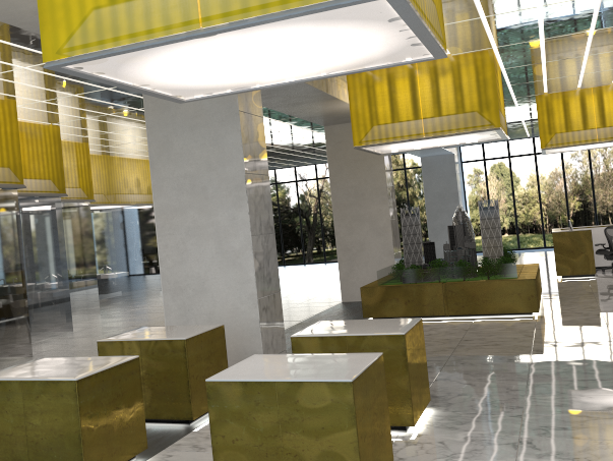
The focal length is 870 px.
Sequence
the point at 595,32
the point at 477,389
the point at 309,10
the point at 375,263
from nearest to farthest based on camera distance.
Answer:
1. the point at 309,10
2. the point at 477,389
3. the point at 595,32
4. the point at 375,263

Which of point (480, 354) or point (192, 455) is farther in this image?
point (480, 354)

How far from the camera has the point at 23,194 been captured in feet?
71.2

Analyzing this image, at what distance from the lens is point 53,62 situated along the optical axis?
7646 millimetres

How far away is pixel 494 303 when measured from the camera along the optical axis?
2157 centimetres

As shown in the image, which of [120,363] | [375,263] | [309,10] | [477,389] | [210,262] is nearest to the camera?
[309,10]

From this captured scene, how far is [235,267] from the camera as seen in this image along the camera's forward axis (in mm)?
14280

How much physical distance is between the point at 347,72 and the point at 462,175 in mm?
42531

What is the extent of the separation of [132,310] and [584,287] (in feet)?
43.6

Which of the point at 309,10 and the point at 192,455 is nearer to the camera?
the point at 309,10

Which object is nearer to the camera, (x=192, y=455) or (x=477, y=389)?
(x=192, y=455)

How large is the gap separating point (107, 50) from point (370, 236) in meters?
20.6

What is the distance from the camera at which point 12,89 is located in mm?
17567

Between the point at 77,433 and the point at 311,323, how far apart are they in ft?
47.7

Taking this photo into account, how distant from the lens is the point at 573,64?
2535 cm

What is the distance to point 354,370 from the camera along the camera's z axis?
817 cm

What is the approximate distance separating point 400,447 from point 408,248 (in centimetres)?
1426

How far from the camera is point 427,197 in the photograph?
163 feet

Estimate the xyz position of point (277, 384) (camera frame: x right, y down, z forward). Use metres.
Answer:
(-0.27, 1.34, 7.87)

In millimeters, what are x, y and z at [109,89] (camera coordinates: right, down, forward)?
(-4303, -3215, 19363)

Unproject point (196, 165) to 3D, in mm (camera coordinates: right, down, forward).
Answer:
(-1738, -1065, 14379)

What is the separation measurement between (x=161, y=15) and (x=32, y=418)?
13.8 ft

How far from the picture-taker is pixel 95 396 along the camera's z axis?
8685 mm
